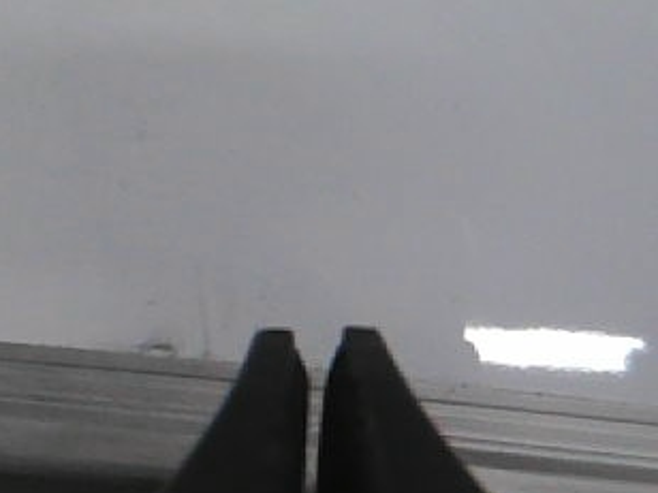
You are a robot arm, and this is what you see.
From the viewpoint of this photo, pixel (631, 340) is 17.9 centimetres away.
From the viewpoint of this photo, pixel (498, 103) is 18.0 centimetres away.
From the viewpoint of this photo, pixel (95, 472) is 17.1 centimetres away.
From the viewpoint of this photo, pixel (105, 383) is 18.2 centimetres away.
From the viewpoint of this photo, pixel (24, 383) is 18.1 centimetres away.
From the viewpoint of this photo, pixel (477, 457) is 17.6 centimetres away.
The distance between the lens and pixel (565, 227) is 17.9 centimetres.
